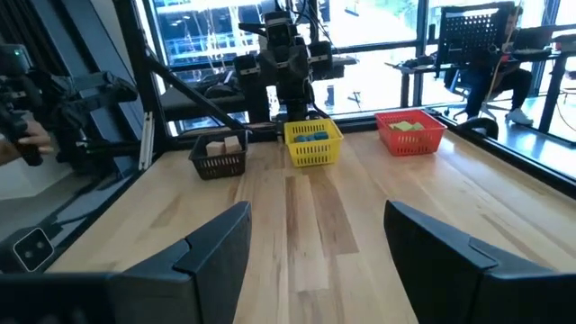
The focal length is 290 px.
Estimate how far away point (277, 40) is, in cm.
57.8
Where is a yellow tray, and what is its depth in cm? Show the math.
Position in the image: (319, 152)
Edge pixels: (287, 145), (342, 139)
Size in pixels = sqrt((342 - 287)**2 + (145 - 139)**2) = 55 px
Real size ~ 10.7 cm
Depth = focal length * real size / size in pixels = 290 * 10.7 / 55 = 56.4 cm
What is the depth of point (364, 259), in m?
0.352
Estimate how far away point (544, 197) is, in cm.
43.2
